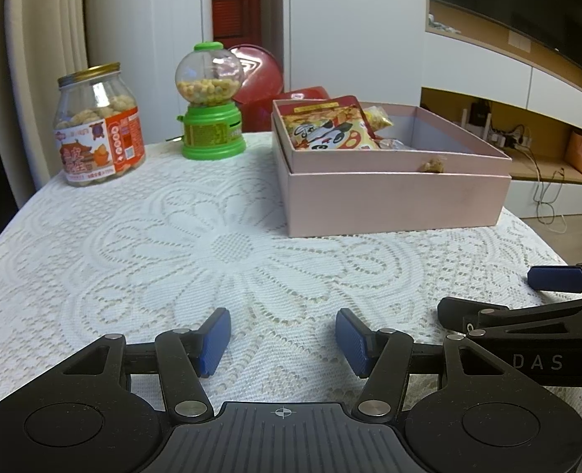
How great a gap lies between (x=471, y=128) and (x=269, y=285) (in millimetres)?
1551

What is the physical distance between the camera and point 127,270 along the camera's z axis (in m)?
0.197

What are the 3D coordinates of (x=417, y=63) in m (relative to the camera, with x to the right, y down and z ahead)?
(0.407, -0.553, 0.829)

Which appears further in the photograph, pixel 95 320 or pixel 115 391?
pixel 95 320

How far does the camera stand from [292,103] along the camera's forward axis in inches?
13.95

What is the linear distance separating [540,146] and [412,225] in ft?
6.281

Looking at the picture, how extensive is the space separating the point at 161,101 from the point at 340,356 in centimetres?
71.7

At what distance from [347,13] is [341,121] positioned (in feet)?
2.336

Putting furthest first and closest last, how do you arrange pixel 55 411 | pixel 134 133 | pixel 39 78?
pixel 39 78 → pixel 134 133 → pixel 55 411

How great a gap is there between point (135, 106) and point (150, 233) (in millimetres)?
209

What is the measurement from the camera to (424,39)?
79.1 cm

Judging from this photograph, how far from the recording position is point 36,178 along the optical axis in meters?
0.449

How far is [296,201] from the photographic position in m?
0.214

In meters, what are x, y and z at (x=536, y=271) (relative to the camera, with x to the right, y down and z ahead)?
(0.184, 0.025, 0.179)

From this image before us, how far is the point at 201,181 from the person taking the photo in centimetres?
31.6

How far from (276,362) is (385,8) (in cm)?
98.3

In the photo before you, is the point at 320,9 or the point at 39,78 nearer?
the point at 39,78

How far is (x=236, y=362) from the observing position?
0.143 metres

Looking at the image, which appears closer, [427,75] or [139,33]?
[139,33]

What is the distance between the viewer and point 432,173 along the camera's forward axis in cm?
21.4

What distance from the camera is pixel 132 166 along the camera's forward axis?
0.352m

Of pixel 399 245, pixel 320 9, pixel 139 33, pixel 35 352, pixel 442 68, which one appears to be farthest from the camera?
pixel 442 68

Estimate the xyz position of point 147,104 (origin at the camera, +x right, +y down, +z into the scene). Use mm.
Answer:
(-341, -319, 643)
